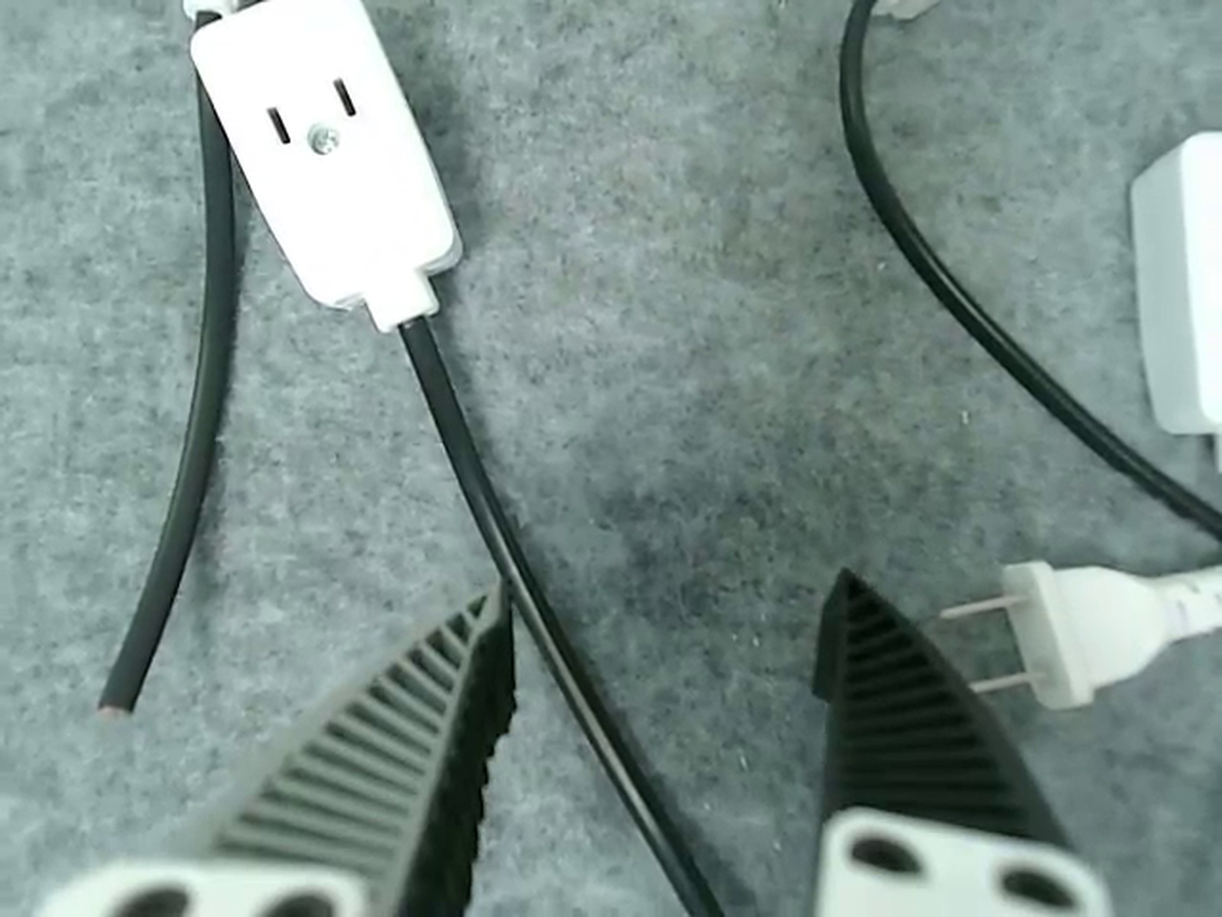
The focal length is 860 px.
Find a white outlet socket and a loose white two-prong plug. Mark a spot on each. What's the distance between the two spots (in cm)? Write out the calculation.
White outlet socket: at (329, 159), depth ≈ 14.6 cm
Loose white two-prong plug: at (1079, 633), depth ≈ 14.1 cm
Difference in the image plane ≈ 14.7 cm
Depth difference = 14.6 − 14.1 = 0.5 cm
Distance = √(difference in the image plane² + depth difference²) = √(14.7² + 0.5²) = 14.7 cm
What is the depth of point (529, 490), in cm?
15.9
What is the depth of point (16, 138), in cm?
17.2
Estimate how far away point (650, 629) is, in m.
0.155
